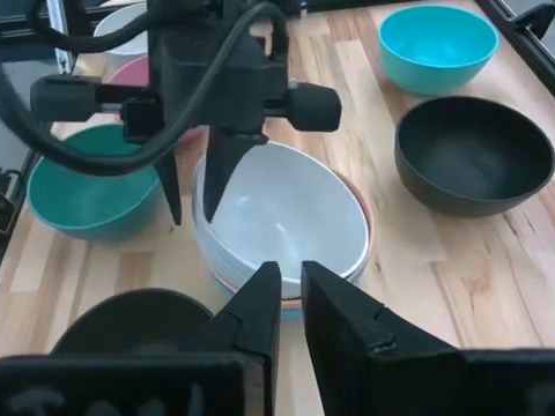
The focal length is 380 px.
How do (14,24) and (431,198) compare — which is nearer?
(431,198)

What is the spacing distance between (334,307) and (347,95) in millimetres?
526

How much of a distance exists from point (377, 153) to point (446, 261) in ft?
0.534

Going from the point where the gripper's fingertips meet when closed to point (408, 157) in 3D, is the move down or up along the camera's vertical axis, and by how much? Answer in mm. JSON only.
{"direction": "up", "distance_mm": 77}

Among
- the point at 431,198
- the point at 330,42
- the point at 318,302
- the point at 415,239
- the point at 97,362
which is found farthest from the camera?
the point at 330,42

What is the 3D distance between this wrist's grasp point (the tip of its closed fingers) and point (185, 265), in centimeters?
31.5

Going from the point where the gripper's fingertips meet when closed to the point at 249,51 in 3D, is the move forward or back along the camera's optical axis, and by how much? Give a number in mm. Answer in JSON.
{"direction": "forward", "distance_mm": 70}

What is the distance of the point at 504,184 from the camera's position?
0.414 m

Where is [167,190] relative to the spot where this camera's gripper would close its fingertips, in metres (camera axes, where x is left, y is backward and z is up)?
(0.079, -0.144, 0.031)

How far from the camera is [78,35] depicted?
67.1 cm

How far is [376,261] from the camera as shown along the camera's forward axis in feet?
1.322

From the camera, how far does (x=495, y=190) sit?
418 millimetres

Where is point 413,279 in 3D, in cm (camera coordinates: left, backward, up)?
(-13.8, -39.1, -7.2)

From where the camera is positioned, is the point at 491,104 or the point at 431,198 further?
the point at 491,104

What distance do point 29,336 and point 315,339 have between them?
1.265 ft

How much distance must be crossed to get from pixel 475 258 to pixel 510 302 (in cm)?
5.1

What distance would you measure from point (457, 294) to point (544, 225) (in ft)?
0.448

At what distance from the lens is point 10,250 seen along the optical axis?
41.8 cm

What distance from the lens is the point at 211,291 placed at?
15.18 inches

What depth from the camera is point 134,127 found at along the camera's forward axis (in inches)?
8.57

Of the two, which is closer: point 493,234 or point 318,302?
point 318,302

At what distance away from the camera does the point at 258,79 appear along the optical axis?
17.7cm

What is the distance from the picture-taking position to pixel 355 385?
0.223 feet

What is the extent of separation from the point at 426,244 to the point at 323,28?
0.446 m

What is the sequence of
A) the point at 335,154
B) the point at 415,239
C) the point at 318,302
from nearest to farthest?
the point at 318,302 → the point at 415,239 → the point at 335,154

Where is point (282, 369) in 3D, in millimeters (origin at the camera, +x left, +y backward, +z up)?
(-4, -341, -147)

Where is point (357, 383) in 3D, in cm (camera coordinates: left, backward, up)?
(-1.4, -6.7, -3.1)
